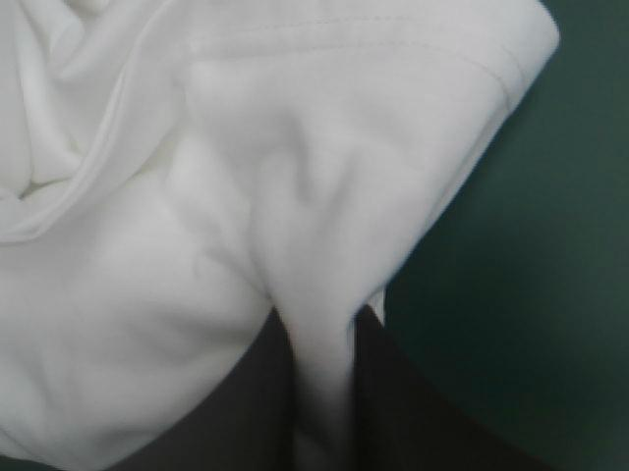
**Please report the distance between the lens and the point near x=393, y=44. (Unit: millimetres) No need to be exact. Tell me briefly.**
Maybe 135 millimeters.

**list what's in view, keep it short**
White fabric, dark green surface, dark gripper fingers

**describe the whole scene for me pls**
A close-up of white cloth with soft folds fills the left and middle of the frame, with a stitched line near its upper right edge. Dark gripper fingers come in from the bottom, with some of the cloth between them. The background on the right is plain dark green.

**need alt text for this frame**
Dark gripper fingers at a piece of white fabric over a dark green surface.

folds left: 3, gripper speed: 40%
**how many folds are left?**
There are 3 folds left.

